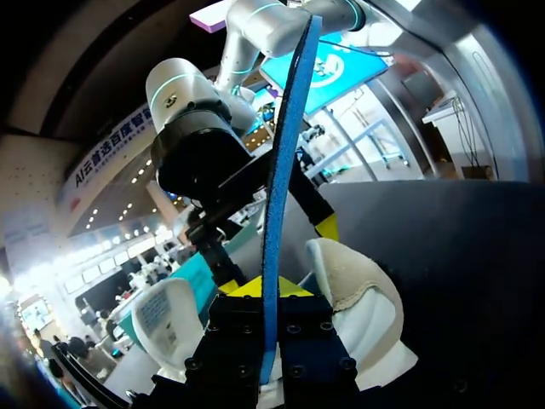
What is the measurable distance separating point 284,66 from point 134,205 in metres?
6.817

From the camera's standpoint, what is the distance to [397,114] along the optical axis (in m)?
1.271

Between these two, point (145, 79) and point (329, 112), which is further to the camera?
point (145, 79)

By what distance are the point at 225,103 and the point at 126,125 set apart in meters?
6.586

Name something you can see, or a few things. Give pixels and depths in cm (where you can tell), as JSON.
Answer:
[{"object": "insole", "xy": [281, 196], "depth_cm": 7.1}, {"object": "shoe", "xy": [357, 299]}]

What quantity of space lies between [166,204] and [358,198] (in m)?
6.720

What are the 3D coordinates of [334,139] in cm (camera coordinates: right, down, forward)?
(139.4, -153.5, 361.5)

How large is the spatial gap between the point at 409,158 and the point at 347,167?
74.23 inches

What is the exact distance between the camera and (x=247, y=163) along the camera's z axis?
0.158 metres

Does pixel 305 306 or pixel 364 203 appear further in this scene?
pixel 364 203

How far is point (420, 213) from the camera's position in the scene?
204mm

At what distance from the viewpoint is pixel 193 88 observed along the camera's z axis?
0.162 meters

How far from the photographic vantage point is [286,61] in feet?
3.892

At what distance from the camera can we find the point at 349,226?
1.158 ft

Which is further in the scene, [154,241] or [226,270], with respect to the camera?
[154,241]

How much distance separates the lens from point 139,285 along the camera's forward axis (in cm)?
387.8

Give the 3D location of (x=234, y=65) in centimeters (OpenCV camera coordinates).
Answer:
(-10.1, -39.4, 37.2)

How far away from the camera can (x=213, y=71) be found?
427.4 cm
